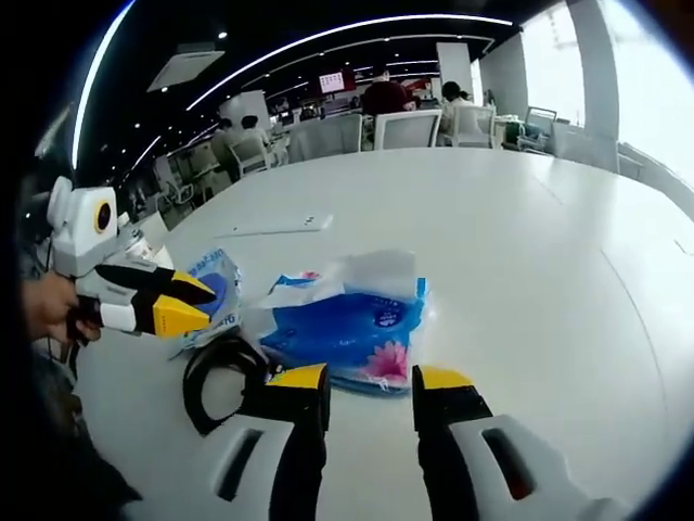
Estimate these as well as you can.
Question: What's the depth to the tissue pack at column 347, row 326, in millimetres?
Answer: It's 177 mm away.

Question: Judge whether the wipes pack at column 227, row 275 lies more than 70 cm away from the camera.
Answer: No

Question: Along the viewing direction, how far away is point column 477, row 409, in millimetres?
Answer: Estimated at 62 mm.

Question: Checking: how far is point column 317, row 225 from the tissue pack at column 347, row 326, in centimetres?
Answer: approx 25.7 cm

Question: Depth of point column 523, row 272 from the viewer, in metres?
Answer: Its depth is about 0.228 m.

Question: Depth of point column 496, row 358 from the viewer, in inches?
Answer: About 6.4 in.

